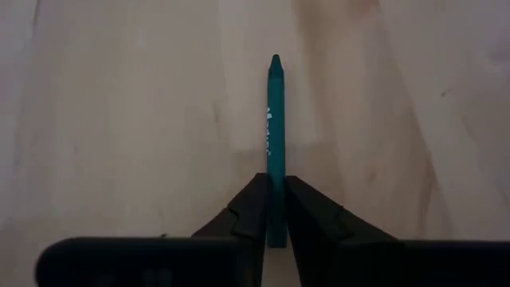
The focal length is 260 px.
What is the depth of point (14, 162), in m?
0.104
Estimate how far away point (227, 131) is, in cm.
11.4
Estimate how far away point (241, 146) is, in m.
0.112
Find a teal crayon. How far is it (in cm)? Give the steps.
Location: (275, 123)
Opposite edges: (275, 55), (277, 247)
Apparent size = √((277 - 275)² + (247 - 55)²) = 192 px
True size ≈ 8.4 cm
Distance from the camera = focal length × true size / apparent size = 260 × 8.4 / 192 = 11.4 cm
